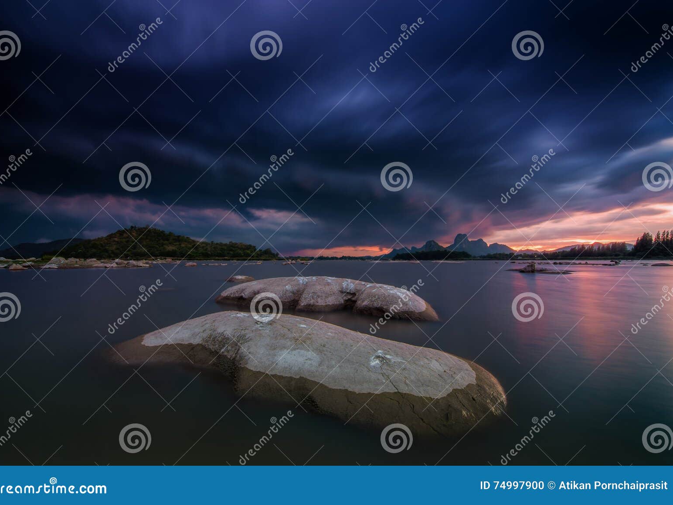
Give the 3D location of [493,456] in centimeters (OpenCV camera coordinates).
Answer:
(289, 378, 488)

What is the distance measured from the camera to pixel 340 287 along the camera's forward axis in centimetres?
1625

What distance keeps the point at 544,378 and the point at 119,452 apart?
35.2ft

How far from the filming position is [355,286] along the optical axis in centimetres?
1617

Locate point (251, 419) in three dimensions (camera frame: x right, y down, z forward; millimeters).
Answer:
(-1809, 3568, 5516)

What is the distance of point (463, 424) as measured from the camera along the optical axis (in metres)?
5.34

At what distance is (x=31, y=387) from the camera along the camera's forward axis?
22.8ft

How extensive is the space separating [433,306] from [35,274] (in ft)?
181

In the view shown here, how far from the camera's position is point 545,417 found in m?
6.08

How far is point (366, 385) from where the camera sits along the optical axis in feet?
19.1

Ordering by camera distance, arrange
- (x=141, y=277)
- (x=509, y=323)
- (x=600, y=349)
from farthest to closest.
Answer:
(x=141, y=277)
(x=509, y=323)
(x=600, y=349)

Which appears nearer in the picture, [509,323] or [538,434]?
[538,434]

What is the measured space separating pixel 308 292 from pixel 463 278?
32.5m

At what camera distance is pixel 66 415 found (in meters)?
5.70

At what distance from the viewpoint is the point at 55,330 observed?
1136 cm

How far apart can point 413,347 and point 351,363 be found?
6.52 feet

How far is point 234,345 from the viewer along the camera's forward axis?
7.45m

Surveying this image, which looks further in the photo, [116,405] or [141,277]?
[141,277]

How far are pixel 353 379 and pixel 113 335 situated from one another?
420 inches

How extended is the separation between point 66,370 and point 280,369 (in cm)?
684

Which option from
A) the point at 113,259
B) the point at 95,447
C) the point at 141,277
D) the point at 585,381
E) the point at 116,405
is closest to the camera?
the point at 95,447

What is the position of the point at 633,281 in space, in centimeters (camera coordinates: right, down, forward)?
(3931, 399, 3542)

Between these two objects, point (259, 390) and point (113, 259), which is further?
point (113, 259)
